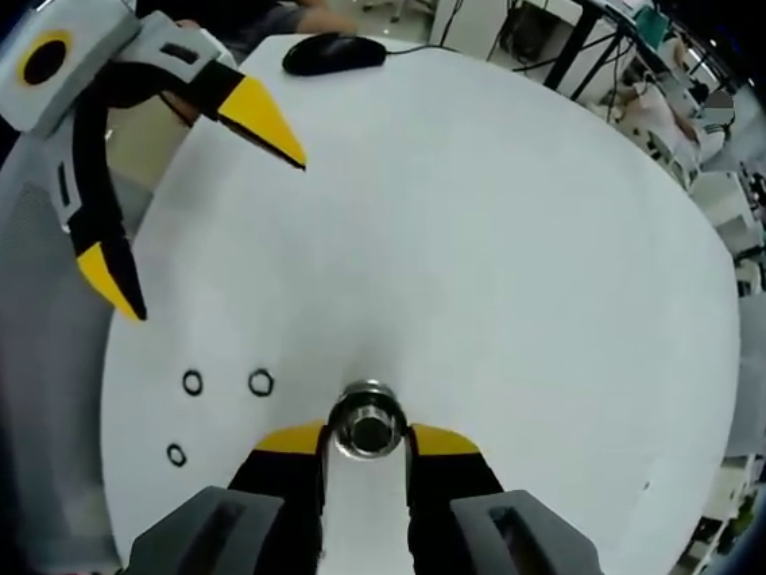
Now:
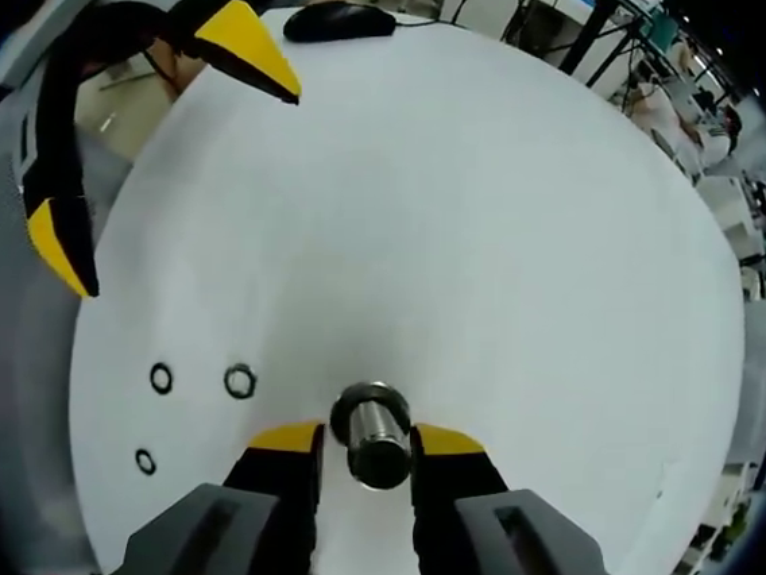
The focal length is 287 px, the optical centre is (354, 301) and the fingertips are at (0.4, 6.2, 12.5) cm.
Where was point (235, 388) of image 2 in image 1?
[257, 388]
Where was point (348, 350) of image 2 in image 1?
[352, 353]
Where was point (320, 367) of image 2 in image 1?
[328, 369]
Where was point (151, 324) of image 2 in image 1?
[180, 337]
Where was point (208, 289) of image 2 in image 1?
[231, 307]
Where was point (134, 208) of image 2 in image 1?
[157, 236]
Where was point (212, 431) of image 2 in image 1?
[237, 426]
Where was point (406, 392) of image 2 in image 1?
[400, 391]
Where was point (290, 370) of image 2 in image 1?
[302, 372]
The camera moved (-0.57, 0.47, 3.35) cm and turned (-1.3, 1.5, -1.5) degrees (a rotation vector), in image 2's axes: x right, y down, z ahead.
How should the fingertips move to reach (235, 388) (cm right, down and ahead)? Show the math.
Same point in image 1: (257, 388)
Lens distortion: too large to triangulate
Estimated depth ≈ 13.6 cm
Right of the camera ≈ -6.3 cm
Down from the camera ≈ 4.5 cm
From the fingertips = (right, down, depth) - fingertips = (-6.3, 4.5, 13.6) - (0.4, 6.2, 12.5) = (-6.7, -1.7, 1.1) cm
Between the fingers? no
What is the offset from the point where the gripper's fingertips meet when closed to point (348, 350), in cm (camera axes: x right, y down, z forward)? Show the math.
Same point in image 1: (352, 353)
Lens distortion: small
With the camera's turn undone = (352, 353) rotated by (1.3, -1.5, 1.5) degrees = (343, 346)
Disparity in x = 343 - 348 = -5 px, too small to triangulate
Estimated depth ≈ 14.1 cm
Right of the camera = (x - centre x) × depth / focal length = (348 - 354) × 14.1 / 287 = -0.3 cm
Down from the camera = (y - centre y) × depth / focal length = (350 - 301) × 14.1 / 287 = 2.4 cm
From the fingertips = (right, down, depth) - fingertips = (-0.3, 2.4, 14.1) - (0.4, 6.2, 12.5) = (-0.7, -3.8, 1.6) cm
Between the fingers? no
